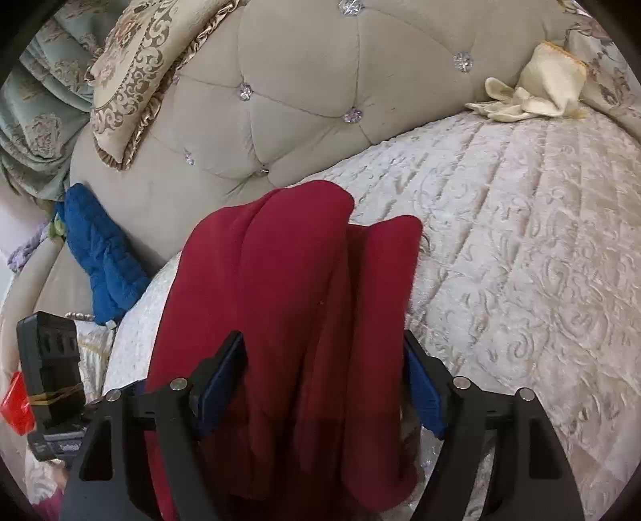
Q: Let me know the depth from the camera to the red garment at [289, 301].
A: Roughly 106 mm from the viewpoint.
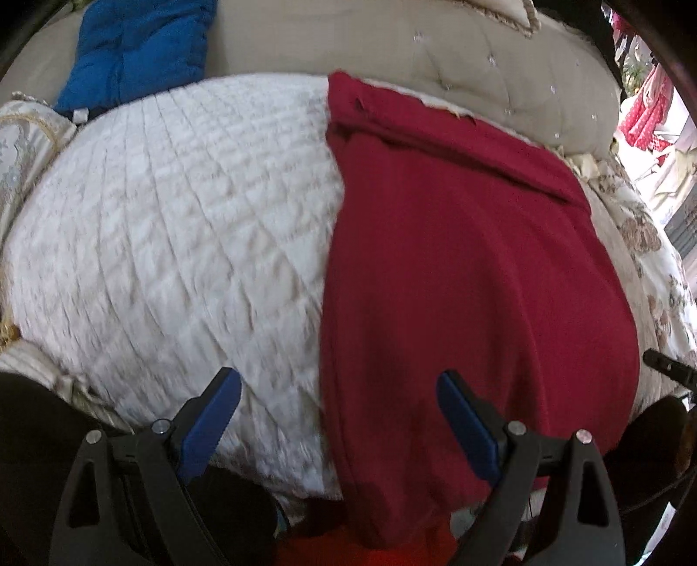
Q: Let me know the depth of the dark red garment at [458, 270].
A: Roughly 158 mm from the viewpoint.
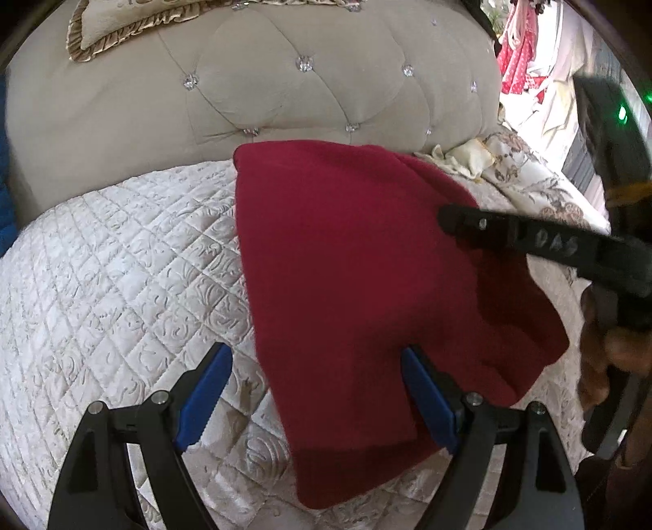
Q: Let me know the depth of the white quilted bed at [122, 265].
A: Roughly 189 mm from the viewpoint.
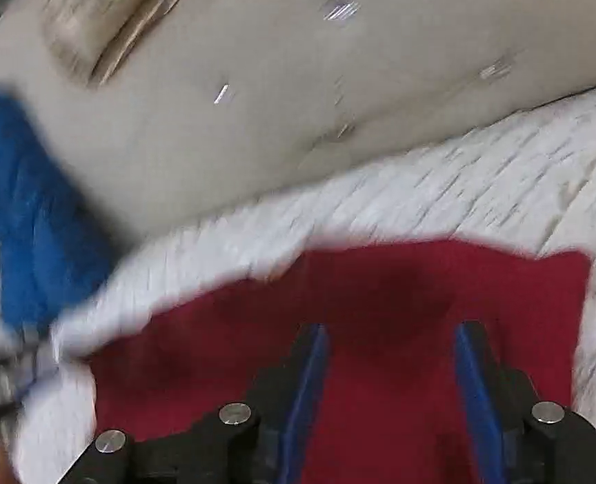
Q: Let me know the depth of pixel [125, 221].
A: Roughly 737 mm from the viewpoint.
